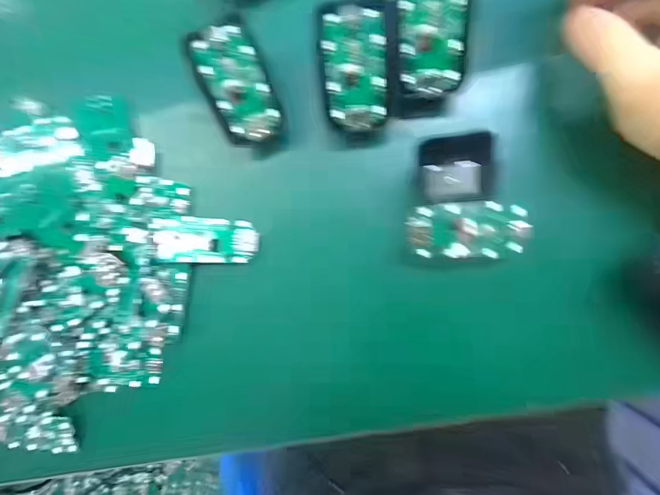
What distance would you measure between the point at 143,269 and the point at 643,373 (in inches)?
12.37

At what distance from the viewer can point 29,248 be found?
244mm

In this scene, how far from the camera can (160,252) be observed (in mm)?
247

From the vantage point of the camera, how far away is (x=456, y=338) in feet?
0.91

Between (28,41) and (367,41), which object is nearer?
(367,41)

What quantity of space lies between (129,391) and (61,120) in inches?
7.87

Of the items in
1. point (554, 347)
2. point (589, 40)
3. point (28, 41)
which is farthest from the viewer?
point (28, 41)

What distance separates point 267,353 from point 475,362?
0.15m

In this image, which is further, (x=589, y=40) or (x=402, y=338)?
(x=402, y=338)

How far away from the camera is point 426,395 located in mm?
274

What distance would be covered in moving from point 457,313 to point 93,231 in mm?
270

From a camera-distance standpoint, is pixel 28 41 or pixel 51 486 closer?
pixel 51 486

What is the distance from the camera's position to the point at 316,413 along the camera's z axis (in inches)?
10.43

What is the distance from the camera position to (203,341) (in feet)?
0.83

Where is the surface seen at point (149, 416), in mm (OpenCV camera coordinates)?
(-132, 123, 264)

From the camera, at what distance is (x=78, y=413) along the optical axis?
267mm

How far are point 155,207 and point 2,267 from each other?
106 millimetres

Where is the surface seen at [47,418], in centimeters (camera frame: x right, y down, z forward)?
(-20.9, 12.6, 26.6)

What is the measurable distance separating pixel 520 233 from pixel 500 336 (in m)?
0.10

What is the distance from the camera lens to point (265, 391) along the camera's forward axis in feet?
0.85

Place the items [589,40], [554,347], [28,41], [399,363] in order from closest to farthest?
1. [589,40]
2. [554,347]
3. [399,363]
4. [28,41]

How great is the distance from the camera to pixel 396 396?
27.6 centimetres

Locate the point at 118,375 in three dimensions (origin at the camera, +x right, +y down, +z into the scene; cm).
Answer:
(-15.3, 9.3, 26.0)
